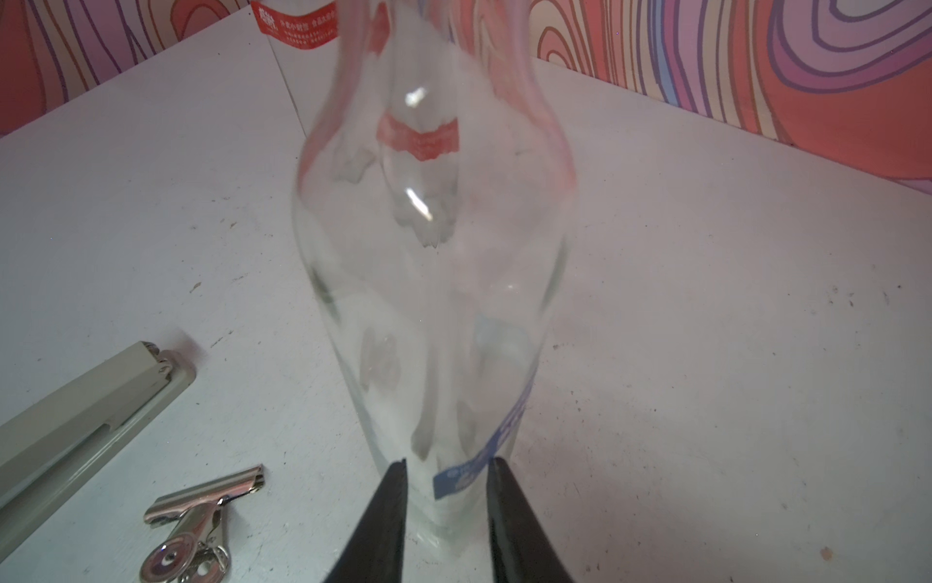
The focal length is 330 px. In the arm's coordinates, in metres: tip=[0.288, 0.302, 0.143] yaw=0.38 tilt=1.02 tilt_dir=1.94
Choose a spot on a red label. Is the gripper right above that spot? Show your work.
Red label: pixel (308, 31)
Spot straight below the gripper: (445, 493)
Gap right in the image ~ -0.109 m
Gap up in the image ~ 0.273 m
Image right, in the arm's axes = (cos(yaw), sin(yaw)) = (cos(0.38), sin(0.38)) = (0.929, 0.371)
Image up, in the arm's axes = (-sin(yaw), cos(yaw)) = (-0.371, 0.929)
Move = gap right * image right + gap up * image up = -0.109 * (0.929, 0.371) + 0.273 * (-0.371, 0.929) = (-0.203, 0.213) m
Target = tip + move = (0.288, 0.302) + (-0.203, 0.213) = (0.085, 0.515) m
Distance to move = sqrt((-0.203)**2 + 0.213**2) = 0.294 m
Lined up (within 0.02 m)? 0.294 >= 0.02, so no
